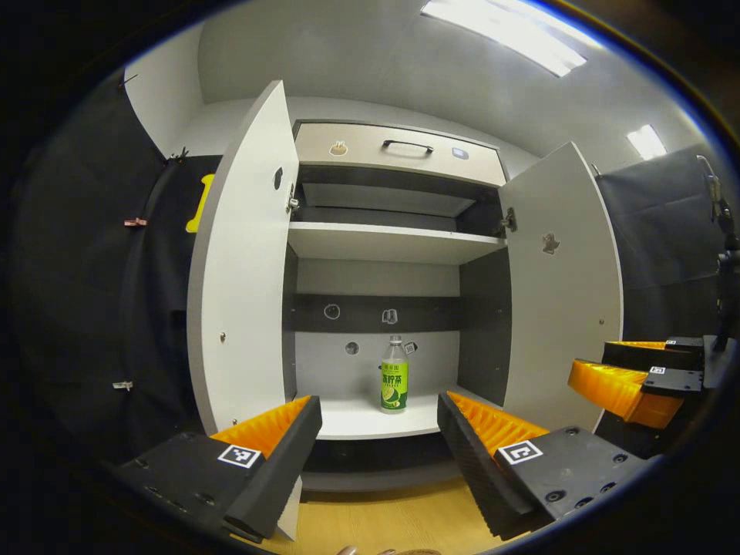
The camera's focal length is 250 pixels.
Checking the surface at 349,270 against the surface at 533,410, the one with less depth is the surface at 533,410.
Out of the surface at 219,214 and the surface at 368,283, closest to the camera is the surface at 219,214.
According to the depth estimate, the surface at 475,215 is 0.640 m from the camera.
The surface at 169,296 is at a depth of 0.697 m.
